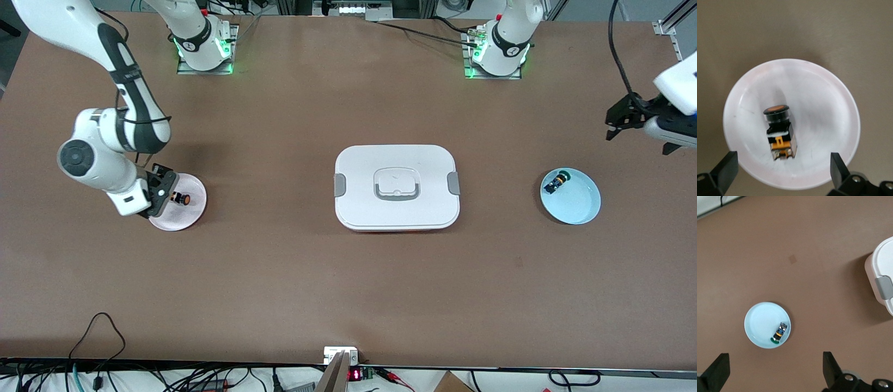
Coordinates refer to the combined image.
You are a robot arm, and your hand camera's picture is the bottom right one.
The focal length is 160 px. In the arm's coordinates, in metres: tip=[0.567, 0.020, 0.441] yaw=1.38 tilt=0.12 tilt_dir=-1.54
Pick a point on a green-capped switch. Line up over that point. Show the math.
Green-capped switch: pixel (780, 332)
Going straight down, the gripper lands at: (798, 298)
Error right in the picture ~ -0.069 m
Error up in the picture ~ -0.124 m
Picture right, in the arm's axes = (cos(yaw), sin(yaw)) = (cos(1.38), sin(1.38)) = (0.190, 0.982)
Picture up, in the arm's axes = (-sin(yaw), cos(yaw)) = (-0.982, 0.190)
Move = error right * picture right + error up * picture up = -0.069 * (0.190, 0.982) + (-0.124) * (-0.982, 0.190) = (0.109, -0.091) m
Target = tip + move = (0.567, 0.020) + (0.109, -0.091) = (0.676, -0.071) m
Length of the move = sqrt(0.109**2 + (-0.091)**2) = 0.142 m
Lined up to begin with (within 0.02 m)? 0.142 >= 0.02, so no
